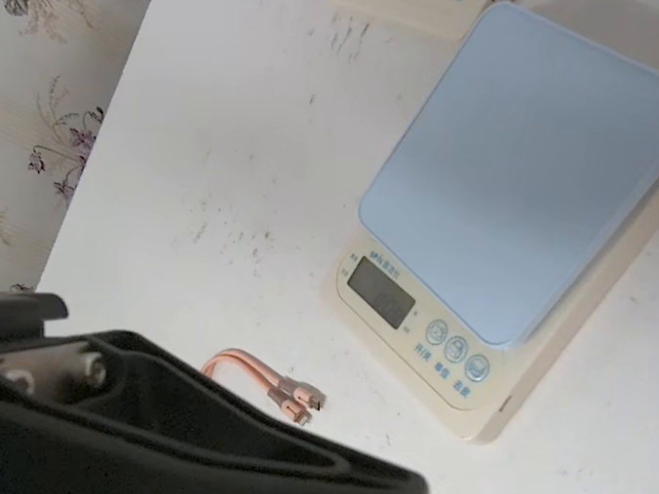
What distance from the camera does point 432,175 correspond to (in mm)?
352

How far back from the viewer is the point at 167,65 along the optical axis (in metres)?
0.62

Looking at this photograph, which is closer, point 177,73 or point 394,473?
point 394,473

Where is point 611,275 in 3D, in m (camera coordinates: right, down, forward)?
(0.124, 0.014, 0.305)

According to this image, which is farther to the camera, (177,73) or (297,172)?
(177,73)

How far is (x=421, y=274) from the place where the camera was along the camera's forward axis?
339mm

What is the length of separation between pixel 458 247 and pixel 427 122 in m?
0.07

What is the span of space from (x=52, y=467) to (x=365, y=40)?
16.08 inches

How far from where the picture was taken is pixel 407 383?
34.0cm

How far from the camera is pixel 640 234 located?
0.30m

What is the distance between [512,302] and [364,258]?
0.329 ft

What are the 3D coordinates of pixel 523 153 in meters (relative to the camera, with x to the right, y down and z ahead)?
(0.089, -0.038, 0.324)

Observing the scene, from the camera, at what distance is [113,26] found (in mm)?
719

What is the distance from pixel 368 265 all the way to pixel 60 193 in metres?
0.48

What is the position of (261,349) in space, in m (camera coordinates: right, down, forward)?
(-0.046, 0.066, 0.439)

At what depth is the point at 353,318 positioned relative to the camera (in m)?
0.37

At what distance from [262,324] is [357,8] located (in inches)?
7.78

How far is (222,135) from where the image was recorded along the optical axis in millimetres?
534

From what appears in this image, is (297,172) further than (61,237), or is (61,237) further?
(61,237)

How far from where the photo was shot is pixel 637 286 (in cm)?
30.9

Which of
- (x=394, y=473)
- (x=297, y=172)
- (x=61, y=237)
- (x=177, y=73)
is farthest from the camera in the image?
(x=61, y=237)

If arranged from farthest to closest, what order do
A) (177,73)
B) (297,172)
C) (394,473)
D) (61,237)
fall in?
(61,237), (177,73), (297,172), (394,473)

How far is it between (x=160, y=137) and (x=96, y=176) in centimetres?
10.1
